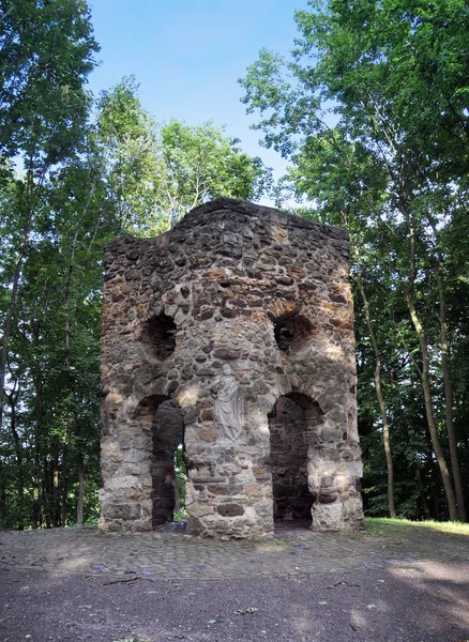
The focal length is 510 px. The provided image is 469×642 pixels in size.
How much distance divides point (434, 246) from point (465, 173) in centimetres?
261

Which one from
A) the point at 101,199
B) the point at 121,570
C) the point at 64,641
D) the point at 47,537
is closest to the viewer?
the point at 64,641

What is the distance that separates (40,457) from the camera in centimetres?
1745

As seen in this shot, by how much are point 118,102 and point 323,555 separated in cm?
1761

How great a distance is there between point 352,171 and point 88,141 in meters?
8.60

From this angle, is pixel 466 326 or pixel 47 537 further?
pixel 466 326

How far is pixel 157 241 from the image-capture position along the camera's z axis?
28.9 ft

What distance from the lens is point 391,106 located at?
1352cm

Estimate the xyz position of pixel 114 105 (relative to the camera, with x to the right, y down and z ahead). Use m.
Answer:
(-4.38, -7.84, 18.52)

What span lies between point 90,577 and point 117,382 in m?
3.88

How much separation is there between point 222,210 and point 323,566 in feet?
17.3

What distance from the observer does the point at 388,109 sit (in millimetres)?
13914

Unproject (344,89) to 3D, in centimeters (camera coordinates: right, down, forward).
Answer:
(292, -618, 1357)

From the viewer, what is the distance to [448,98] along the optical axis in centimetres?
884

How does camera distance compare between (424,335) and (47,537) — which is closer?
(47,537)

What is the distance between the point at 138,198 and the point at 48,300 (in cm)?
559

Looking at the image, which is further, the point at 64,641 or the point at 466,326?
the point at 466,326

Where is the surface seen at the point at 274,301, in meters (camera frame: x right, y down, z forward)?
(0.64, -0.31, 8.08)

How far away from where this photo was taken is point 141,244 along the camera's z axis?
9.03m

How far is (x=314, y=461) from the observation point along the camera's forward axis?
8.09m

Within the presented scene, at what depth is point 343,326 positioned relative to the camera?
8812 millimetres

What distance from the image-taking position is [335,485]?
7961 millimetres

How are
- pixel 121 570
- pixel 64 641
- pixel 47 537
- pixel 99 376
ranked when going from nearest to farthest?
pixel 64 641
pixel 121 570
pixel 47 537
pixel 99 376
